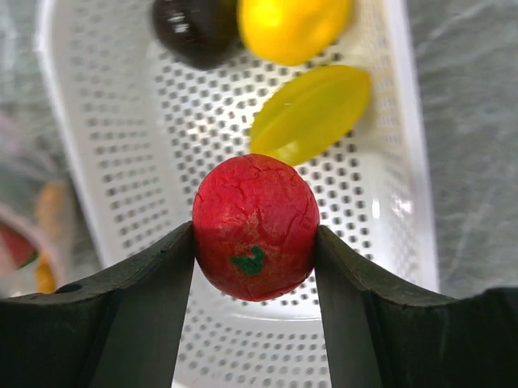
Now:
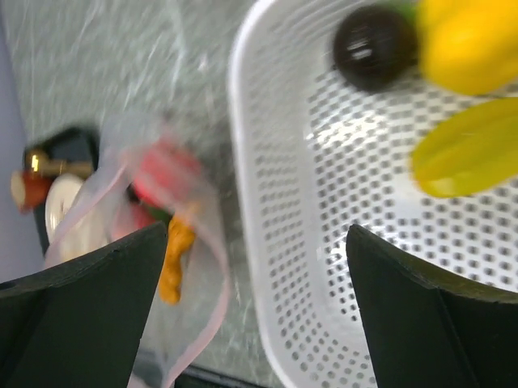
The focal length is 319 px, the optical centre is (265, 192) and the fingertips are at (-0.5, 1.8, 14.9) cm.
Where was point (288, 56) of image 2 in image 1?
[120, 33]
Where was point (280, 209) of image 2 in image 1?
[136, 200]
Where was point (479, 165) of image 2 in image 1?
[305, 133]
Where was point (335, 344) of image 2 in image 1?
[220, 328]
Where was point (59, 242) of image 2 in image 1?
out of view
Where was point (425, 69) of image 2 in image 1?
[245, 40]
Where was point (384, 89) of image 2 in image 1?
[219, 64]
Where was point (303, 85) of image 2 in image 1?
[146, 63]
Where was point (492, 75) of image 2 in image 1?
[304, 43]
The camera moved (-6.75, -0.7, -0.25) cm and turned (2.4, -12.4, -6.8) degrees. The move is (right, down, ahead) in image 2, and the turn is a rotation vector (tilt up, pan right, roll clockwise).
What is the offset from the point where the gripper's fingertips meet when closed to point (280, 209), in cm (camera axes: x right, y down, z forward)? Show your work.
Same point in image 1: (136, 200)
Lens distortion: small
Without the rotation = (136, 200) rotated by (-2.4, 12.4, 6.8) degrees = (210, 202)
Shift in x = 210 - 280 = -70 px
Pixels from centre = 210 - 265 = -55 px
Depth = (focal length · move right - pixels from centre · move ahead) / shift = (319 · (-6.75) - (-55) · (-0.25)) / (-70) = (-2153.25 - 13.75) / (-70) = -2167 / (-70) = 31.0 cm
Right of the camera = (x - centre x) · depth / focal length = (280 - 265) · 31.0 / 319 = 1.5 cm
Down from the camera = (y - centre y) · depth / focal length = (209 - 192) · 31.0 / 319 = 1.7 cm
From the fingertips = (right, down, depth) - fingertips = (1.5, 1.7, 31.0) - (-0.5, 1.8, 14.9) = (2.0, -0.1, 16.1) cm
Between the fingers? no
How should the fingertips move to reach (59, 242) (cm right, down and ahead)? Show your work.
Same point in image 1: out of view, so can't triangulate
Depth ≈ 18.7 cm
Right of the camera = (x - centre x) · depth / focal length = (59 - 265) · 18.7 / 319 = -12.1 cm
Down from the camera = (y - centre y) · depth / focal length = (242 - 192) · 18.7 / 319 = 2.9 cm
From the fingertips = (right, down, depth) - fingertips = (-12.1, 2.9, 18.7) - (-0.5, 1.8, 14.9) = (-11.6, 1.1, 3.8) cm
Between the fingers? no
